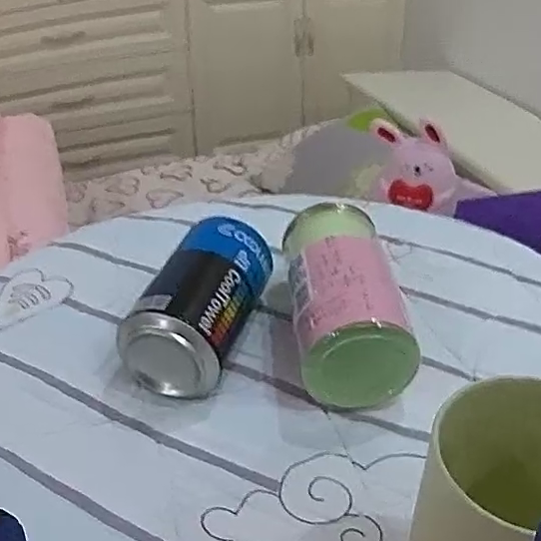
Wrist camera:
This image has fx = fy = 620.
Query: If a cursor that belongs on the pink-green canister at (x=352, y=325) sat on the blue-black can at (x=181, y=330) instead, which way would it be off, left or right?
Result: Left.
Query: Putting the pink-green canister at (x=352, y=325) and the pale green cup at (x=519, y=452) in a lunchbox without changing their sideways order in the image, on which side does the pale green cup at (x=519, y=452) end up: left or right?
Result: Right.
Query: Starting above the pale green cup at (x=519, y=452), does the gripper need to move right in the image to reach the blue-black can at (x=181, y=330)?
Result: No.
Query: If a loop walks image rows from top to bottom, which of the pink-green canister at (x=352, y=325) or the pale green cup at (x=519, y=452) does it hit first?
Result: The pink-green canister.
Query: If the photo is cropped starting at the upper edge, would the pink-green canister at (x=352, y=325) be removed before the pale green cup at (x=519, y=452)?
Result: Yes.
